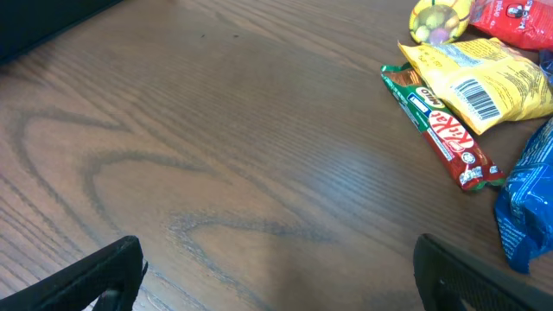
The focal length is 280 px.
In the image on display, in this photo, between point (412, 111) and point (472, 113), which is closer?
point (472, 113)

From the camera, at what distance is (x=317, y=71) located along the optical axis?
0.289 metres

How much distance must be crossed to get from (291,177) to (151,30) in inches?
9.77

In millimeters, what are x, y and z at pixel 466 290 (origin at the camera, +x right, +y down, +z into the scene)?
(47, 33, 68)

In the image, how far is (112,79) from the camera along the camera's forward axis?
0.915 feet

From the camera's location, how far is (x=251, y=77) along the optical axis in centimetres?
28.2

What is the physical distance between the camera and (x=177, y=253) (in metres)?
0.189

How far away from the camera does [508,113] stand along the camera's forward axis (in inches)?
8.54

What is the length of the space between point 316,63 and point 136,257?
25.7 centimetres

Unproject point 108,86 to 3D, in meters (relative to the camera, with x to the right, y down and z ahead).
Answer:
(-0.163, -0.066, 0.274)

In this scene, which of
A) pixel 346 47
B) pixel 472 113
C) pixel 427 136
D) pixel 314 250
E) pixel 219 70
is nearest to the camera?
pixel 314 250

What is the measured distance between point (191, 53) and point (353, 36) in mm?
184

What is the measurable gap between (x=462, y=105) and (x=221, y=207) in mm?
202

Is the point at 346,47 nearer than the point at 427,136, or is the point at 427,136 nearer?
the point at 427,136

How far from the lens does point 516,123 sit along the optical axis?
25.3 cm

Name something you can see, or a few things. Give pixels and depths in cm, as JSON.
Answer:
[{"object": "KitKat", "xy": [441, 125], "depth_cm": 22.6}]

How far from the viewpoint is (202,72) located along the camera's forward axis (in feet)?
0.937

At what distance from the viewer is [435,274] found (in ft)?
0.263
